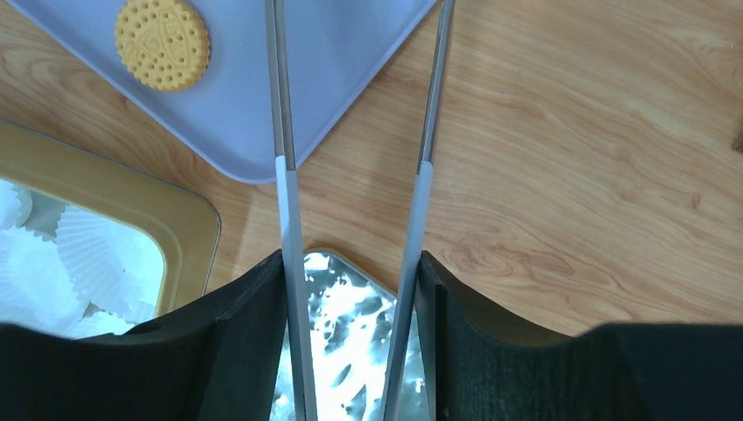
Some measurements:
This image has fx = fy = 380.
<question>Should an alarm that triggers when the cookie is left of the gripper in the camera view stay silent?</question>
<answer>no</answer>
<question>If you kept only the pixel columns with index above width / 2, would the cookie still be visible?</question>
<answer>no</answer>
